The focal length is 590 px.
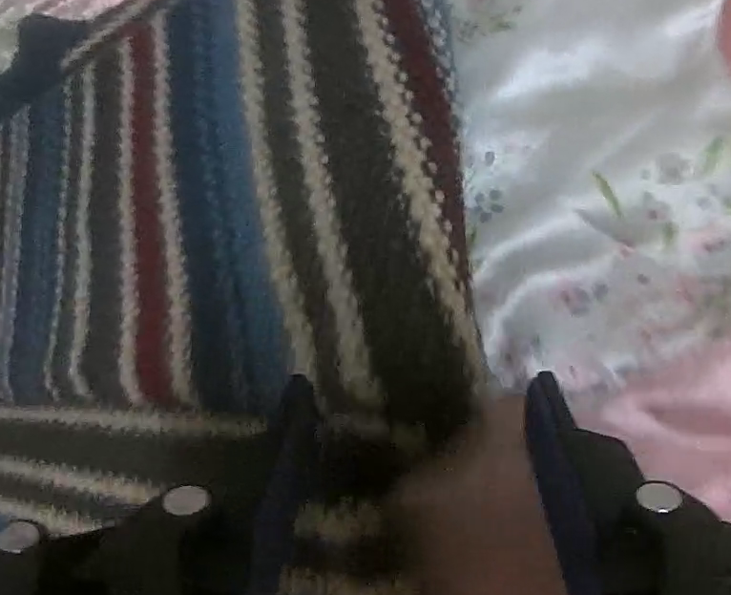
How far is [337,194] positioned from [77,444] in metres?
0.135

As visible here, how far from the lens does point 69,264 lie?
0.211 meters

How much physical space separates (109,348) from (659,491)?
0.561 feet

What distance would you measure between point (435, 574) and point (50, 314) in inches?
6.86

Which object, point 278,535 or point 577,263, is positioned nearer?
point 278,535

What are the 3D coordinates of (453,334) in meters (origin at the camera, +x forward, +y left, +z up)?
(0.130, -0.019, -0.008)

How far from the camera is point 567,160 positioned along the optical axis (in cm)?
13.3

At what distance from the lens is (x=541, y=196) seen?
13.5 centimetres

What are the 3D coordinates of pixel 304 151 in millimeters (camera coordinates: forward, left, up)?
(155, 17, 39)

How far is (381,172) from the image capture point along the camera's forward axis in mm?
141

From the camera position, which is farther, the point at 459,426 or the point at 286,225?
the point at 286,225

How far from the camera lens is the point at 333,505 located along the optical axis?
0.139 m

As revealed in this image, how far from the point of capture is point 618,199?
12.4cm

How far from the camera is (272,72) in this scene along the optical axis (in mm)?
167

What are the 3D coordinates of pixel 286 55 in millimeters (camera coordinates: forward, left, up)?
(165, 25, 72)

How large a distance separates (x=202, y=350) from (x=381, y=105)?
3.32 inches

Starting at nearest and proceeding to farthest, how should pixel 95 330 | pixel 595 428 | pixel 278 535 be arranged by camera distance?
pixel 278 535 → pixel 595 428 → pixel 95 330

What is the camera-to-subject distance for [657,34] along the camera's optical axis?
125 mm

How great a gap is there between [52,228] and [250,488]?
186 mm

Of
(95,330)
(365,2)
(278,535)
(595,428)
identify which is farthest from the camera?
(95,330)

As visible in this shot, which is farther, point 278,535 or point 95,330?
point 95,330

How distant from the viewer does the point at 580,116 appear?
133 millimetres

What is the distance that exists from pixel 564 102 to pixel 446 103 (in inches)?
1.19
